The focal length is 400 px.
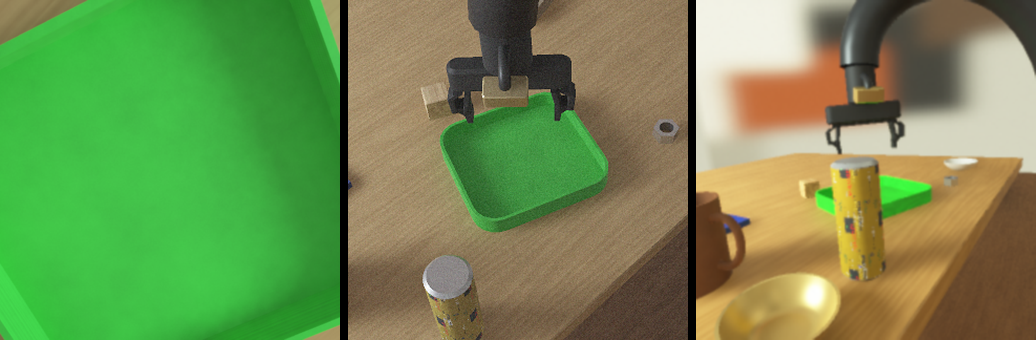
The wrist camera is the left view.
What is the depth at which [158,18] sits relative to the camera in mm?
187

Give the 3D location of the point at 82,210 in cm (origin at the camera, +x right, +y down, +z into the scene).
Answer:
(-4.6, 2.1, 21.2)

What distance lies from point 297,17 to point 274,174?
7.7 centimetres

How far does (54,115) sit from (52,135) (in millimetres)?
10

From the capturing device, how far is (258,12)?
0.186 meters

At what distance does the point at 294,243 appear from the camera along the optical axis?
21.5 centimetres

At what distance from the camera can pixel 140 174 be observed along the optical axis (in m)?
0.206

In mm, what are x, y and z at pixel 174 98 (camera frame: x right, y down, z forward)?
(2, -35, 196)

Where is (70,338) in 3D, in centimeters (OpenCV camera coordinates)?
(-5.7, 9.7, 23.2)

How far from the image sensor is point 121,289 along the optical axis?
0.223 metres

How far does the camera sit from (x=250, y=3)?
0.185 metres

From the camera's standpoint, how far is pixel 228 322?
22.8cm

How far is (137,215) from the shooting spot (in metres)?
0.212

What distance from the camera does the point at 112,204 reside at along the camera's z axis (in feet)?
0.691

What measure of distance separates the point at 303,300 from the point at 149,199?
105 millimetres

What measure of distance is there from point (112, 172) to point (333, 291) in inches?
5.40

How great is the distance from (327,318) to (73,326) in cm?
13.9
